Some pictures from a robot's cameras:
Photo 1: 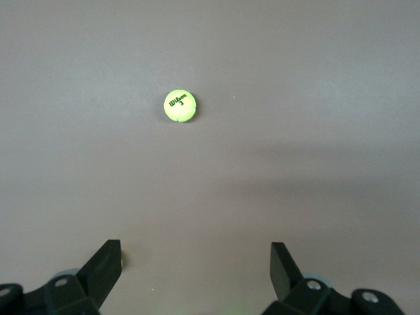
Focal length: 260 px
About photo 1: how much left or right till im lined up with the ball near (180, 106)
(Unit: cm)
Something like 5.5 cm left.
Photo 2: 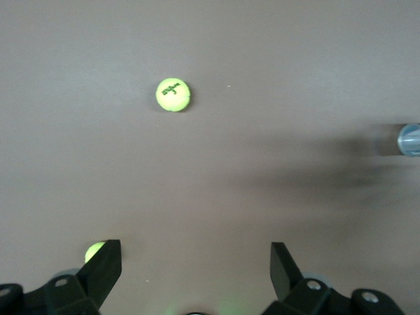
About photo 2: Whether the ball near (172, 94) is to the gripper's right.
nope
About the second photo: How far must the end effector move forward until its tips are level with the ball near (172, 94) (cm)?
36.1 cm more.
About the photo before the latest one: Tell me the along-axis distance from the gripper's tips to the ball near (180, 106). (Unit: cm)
That'd be 37.6 cm.
